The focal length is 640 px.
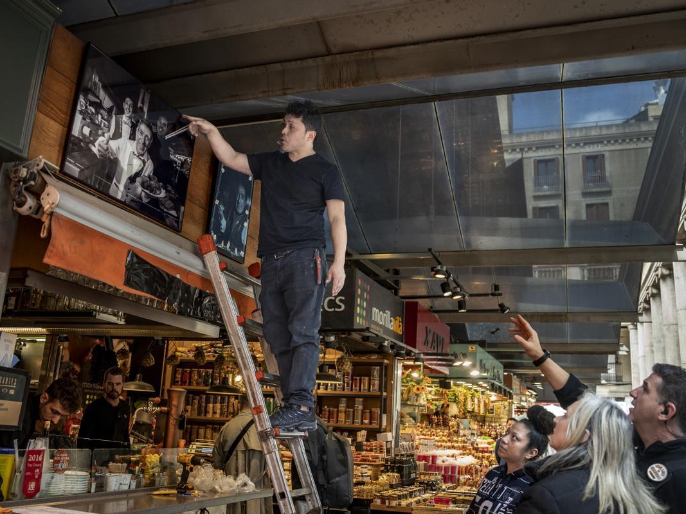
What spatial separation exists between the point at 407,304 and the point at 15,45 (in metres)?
7.92

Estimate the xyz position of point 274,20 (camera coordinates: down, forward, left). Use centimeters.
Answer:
(-140, 376, 40)

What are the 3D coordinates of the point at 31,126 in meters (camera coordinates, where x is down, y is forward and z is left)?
(-0.66, 3.21, 1.58)

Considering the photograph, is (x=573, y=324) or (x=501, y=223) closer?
(x=501, y=223)

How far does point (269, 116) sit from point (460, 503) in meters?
5.10

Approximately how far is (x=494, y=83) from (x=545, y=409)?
260 centimetres

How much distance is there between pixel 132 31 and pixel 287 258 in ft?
5.76

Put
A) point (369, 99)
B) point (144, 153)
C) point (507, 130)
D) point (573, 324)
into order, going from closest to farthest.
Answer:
point (144, 153)
point (369, 99)
point (507, 130)
point (573, 324)

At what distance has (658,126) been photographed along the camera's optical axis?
23.7 feet

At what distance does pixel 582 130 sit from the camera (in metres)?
7.45

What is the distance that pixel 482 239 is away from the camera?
9.20 metres

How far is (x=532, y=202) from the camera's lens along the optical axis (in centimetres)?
852

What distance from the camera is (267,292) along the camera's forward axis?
3771 millimetres

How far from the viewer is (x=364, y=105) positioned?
18.0ft

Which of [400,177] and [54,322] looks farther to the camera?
[400,177]

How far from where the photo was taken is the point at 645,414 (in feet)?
9.76

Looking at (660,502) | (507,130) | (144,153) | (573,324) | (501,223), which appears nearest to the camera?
(660,502)

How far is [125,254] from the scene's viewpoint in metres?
3.66

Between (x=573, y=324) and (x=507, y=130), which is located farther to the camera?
(x=573, y=324)

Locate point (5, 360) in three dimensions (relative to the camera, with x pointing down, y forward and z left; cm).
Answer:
(68, 418, 223)

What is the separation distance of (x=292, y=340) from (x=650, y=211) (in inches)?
266

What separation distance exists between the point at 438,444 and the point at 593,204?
27.3ft

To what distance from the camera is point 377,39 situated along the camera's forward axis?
162 inches
